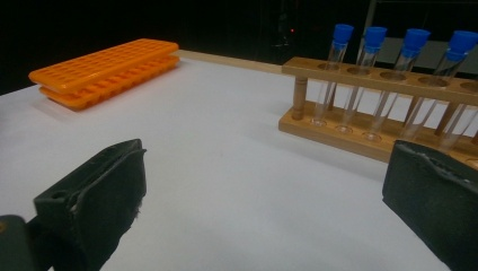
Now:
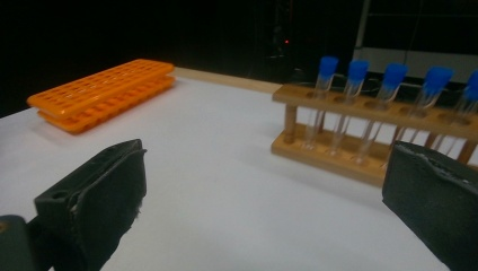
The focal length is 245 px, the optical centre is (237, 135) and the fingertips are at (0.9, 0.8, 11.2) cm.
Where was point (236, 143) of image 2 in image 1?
[241, 121]
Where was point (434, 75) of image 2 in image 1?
[459, 38]
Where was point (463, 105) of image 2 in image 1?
out of view
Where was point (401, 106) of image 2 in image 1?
[420, 76]
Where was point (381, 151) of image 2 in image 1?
[394, 128]
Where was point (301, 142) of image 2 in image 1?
[310, 119]
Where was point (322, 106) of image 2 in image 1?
[335, 77]
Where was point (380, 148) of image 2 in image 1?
[393, 124]
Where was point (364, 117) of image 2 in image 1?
[379, 89]
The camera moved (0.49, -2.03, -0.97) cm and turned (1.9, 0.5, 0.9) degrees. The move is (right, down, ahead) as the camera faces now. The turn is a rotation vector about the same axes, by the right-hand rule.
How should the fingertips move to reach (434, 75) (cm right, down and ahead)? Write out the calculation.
In image 1: (459, 38)
Lens distortion: small
Without the rotation = (459, 38) rotated by (-1.9, -0.5, -0.9) degrees = (451, 45)
Parallax in y = 45 - 75 = -30 px
Pixels from centre = 45 - 135 = -90 px
Depth = (focal length * move down - pixels from centre * move ahead) / parallax = (245 * (-2.03) - (-90) * (-0.97)) / (-30) = (-497.35 - 87.3) / (-30) = -584.65 / (-30) = 19.5 cm
Right of the camera ≈ 15.8 cm
Down from the camera ≈ -4.9 cm
From the fingertips = (right, down, depth) - fingertips = (15.8, -4.9, 19.5) - (0.9, 0.8, 11.2) = (14.9, -5.7, 8.3) cm
If I closed now, would that point be between the fingertips? no
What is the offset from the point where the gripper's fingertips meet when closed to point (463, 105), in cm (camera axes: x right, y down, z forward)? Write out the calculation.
In image 1: out of view, so can't triangulate
Depth by eye ≈ 20.4 cm
Right of the camera ≈ 19.0 cm
Down from the camera ≈ -2.5 cm
From the fingertips = (right, down, depth) - fingertips = (19.0, -2.5, 20.4) - (0.9, 0.8, 11.2) = (18.1, -3.3, 9.2) cm
If I closed now, would that point be between the fingertips? no
